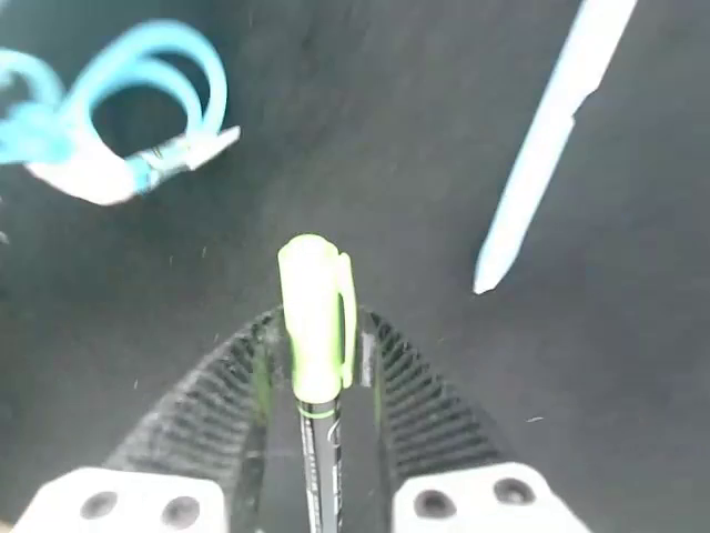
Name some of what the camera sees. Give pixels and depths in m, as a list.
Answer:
- lime-green cap [313,278]: 0.118 m
- pale pen [556,133]: 0.213 m

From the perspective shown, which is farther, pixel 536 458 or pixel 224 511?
pixel 536 458

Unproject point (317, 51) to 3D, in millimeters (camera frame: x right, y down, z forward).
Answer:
(-12, -84, 201)

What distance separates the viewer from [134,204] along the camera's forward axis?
210 millimetres

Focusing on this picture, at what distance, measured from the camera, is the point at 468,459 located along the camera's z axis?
8.4 centimetres

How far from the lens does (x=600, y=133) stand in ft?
0.705

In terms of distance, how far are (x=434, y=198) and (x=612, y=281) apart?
92mm

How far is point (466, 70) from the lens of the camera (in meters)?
0.206

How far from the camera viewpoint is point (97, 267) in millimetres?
214

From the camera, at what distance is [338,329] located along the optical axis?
0.125 m

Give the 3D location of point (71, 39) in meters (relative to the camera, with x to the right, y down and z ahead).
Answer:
(-0.106, -0.085, 0.193)

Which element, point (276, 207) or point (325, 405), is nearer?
point (325, 405)

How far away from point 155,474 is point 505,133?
7.36 inches

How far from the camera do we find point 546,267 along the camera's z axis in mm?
227

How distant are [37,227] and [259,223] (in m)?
0.091

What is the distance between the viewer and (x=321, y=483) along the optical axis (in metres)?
0.139

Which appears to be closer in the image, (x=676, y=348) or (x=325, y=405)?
(x=325, y=405)

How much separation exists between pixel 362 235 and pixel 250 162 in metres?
0.057
